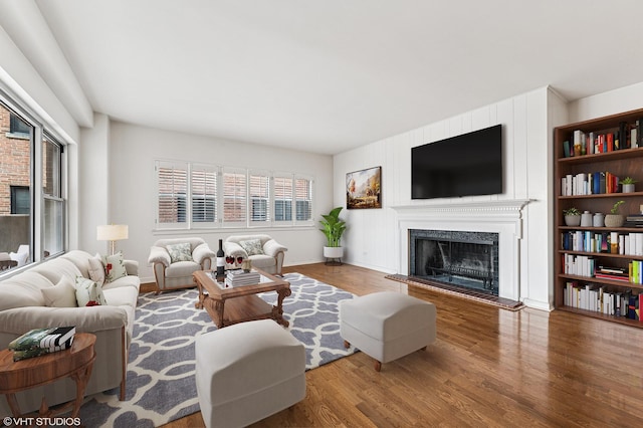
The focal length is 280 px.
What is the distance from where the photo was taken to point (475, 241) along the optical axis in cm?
460

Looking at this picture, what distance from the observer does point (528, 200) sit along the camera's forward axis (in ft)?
12.7

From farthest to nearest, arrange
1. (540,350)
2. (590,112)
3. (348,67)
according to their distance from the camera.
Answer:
(590,112), (348,67), (540,350)

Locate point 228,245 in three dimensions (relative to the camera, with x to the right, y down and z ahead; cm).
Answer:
(-175, 59, 528)

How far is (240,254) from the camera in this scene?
4.90 metres

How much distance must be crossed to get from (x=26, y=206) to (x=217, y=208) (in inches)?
128

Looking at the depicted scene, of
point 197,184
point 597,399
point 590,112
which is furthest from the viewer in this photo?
point 197,184

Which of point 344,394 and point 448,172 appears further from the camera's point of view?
point 448,172

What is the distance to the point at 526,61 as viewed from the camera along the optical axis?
10.2 ft

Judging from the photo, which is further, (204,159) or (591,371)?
(204,159)

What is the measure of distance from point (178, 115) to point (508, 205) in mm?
5375

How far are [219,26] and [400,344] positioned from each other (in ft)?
10.5

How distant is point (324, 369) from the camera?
7.70ft

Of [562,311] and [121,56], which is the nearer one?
[121,56]

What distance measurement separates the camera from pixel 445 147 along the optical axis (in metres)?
4.94

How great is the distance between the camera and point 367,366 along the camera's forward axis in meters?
2.38

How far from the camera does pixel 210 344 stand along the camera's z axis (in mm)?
1809

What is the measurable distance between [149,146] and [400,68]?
4.74m

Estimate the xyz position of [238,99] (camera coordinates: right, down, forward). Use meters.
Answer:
(-1.21, -1.67, 4.11)

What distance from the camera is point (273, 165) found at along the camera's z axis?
6.82 metres

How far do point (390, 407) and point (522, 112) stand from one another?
4198 millimetres

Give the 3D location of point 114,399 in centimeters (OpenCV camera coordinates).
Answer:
(-143, 128, 193)

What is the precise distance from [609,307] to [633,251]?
2.45ft
